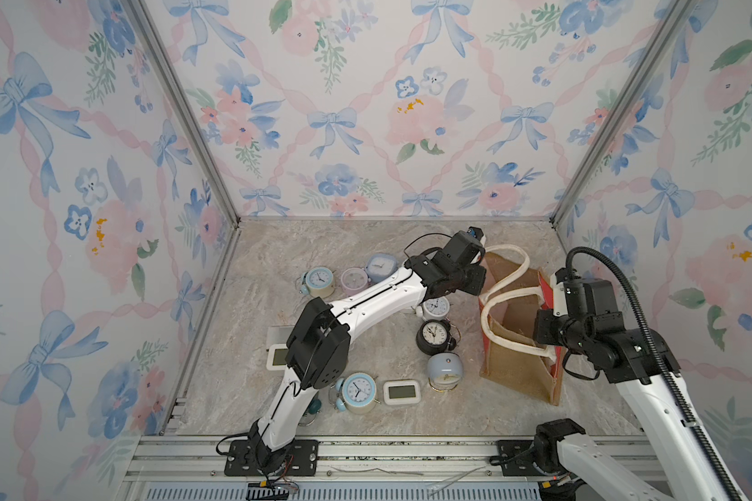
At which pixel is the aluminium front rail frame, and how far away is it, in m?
(357, 461), 0.764 m
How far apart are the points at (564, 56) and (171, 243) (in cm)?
112.1
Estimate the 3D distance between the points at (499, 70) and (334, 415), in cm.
96.7
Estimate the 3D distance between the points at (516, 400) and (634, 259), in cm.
49.2
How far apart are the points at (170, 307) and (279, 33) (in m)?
0.749
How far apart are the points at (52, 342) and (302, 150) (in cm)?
75.3
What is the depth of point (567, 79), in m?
0.888
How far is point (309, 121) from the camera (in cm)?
98.9
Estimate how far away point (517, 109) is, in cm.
96.0
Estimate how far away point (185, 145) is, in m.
0.978
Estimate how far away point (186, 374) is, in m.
0.904
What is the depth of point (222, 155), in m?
1.064
